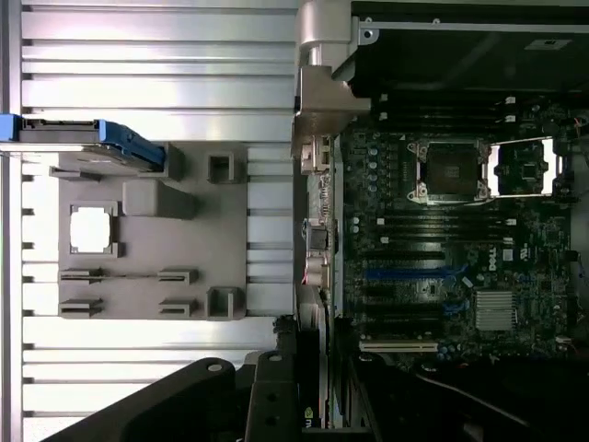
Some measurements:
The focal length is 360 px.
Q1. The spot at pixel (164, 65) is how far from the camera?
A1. 428 mm

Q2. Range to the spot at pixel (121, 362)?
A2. 428 mm

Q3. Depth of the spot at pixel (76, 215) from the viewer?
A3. 404 mm

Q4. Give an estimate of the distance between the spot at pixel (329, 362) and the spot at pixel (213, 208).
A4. 317 mm

